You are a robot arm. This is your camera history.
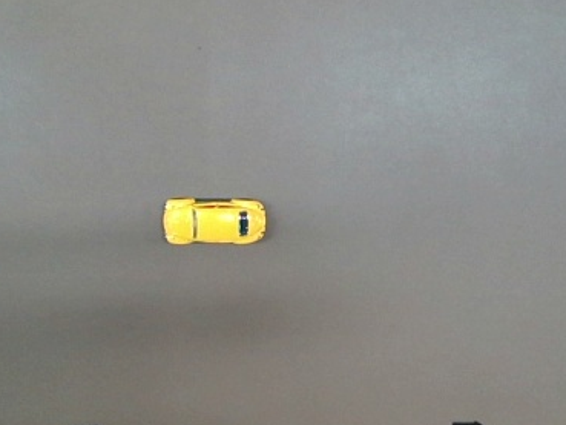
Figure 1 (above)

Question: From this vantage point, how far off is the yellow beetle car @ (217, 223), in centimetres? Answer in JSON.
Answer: {"value_cm": 59}

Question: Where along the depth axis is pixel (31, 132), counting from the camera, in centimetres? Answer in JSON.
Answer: {"value_cm": 64}

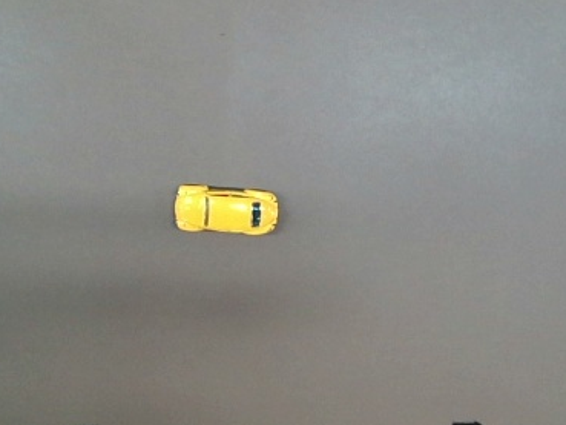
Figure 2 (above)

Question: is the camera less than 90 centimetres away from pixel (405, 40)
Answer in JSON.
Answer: {"value": true}

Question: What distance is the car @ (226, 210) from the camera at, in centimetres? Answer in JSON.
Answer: {"value_cm": 59}

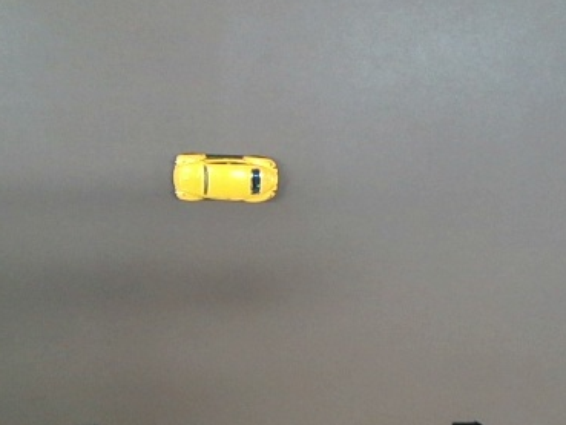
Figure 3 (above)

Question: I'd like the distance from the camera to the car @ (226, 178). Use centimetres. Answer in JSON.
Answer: {"value_cm": 58}

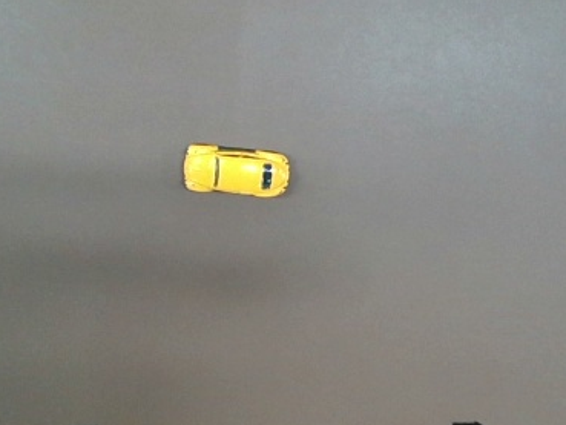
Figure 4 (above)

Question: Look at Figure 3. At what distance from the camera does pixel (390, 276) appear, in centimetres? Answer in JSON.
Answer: {"value_cm": 63}

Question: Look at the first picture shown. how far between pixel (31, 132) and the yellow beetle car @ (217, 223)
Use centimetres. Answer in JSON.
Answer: {"value_cm": 23}

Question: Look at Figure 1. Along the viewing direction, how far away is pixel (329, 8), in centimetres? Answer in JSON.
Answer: {"value_cm": 60}

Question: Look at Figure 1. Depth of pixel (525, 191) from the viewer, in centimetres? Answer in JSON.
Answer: {"value_cm": 61}

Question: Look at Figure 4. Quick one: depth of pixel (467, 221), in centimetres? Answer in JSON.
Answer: {"value_cm": 61}

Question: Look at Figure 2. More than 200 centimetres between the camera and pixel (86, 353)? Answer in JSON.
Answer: {"value": false}

